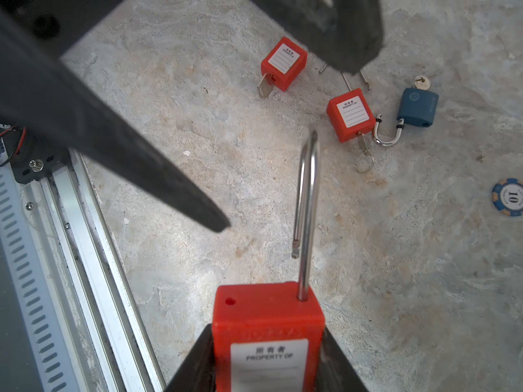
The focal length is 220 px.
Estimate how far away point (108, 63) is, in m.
0.313
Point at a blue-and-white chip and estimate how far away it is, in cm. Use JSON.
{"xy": [513, 199], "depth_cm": 24.3}
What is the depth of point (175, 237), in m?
0.272
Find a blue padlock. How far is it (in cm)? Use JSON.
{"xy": [419, 101], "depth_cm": 25.3}
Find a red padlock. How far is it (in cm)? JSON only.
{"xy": [284, 61], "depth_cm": 26.7}
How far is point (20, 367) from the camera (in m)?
0.262
